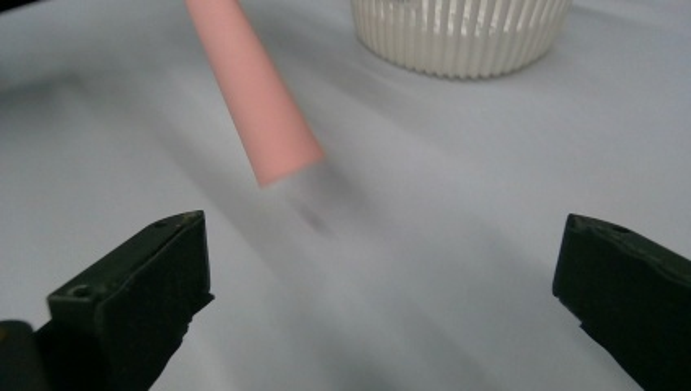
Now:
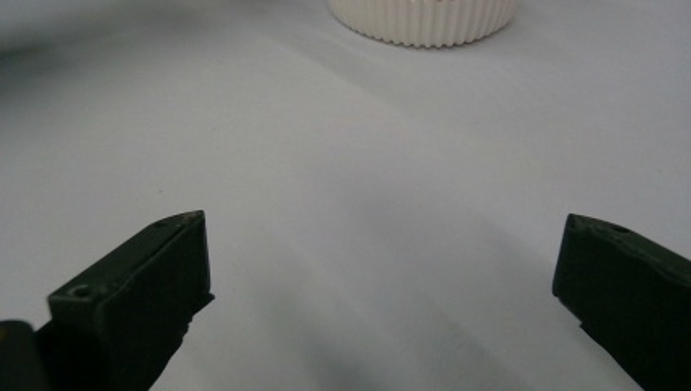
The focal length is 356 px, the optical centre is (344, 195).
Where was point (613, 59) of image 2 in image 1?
[663, 93]
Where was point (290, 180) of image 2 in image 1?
[321, 225]
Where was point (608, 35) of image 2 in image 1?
[655, 65]
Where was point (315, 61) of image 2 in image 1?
[343, 91]
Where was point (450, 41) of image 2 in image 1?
[485, 72]
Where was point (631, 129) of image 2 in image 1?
[689, 175]
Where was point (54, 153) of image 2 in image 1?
[82, 188]
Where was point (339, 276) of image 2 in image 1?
[376, 338]
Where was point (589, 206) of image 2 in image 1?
hidden
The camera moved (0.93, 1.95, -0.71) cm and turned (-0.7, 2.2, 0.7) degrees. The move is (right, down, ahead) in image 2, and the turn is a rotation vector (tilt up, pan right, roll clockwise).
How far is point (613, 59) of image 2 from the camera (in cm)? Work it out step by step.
In image 1: (663, 93)
Lens distortion: small
Without the rotation = (663, 93) rotated by (0.7, -2.2, -0.7) degrees = (639, 88)
Disparity in y = 88 - 59 = 29 px
Pixels from centre = 88 - 195 = -107 px
Depth = (focal length * move down - pixels from centre * move ahead) / disparity = (356 * 1.95 - (-107) * (-0.71)) / 29 = (694.2 - 75.97) / 29 = 618.23 / 29 = 21.3 cm
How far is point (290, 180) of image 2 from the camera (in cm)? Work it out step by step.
In image 1: (321, 225)
Lens distortion: small
Without the rotation = (321, 225) rotated by (0.7, -2.2, -0.7) degrees = (308, 221)
Disparity in y = 221 - 180 = 41 px
Pixels from centre = 221 - 195 = 26 px
Depth = (focal length * move down - pixels from centre * move ahead) / disparity = (356 * 1.95 - 26 * (-0.71)) / 41 = (694.2 - (-18.46)) / 41 = 712.66 / 41 = 17.4 cm
